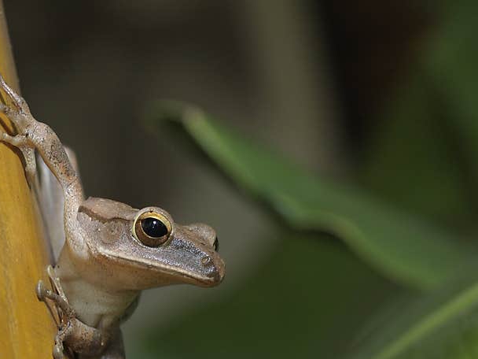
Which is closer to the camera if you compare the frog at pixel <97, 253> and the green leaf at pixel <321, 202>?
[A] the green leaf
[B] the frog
[B] the frog
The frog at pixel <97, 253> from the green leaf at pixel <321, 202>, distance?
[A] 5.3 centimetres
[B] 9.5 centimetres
[A] 5.3 centimetres
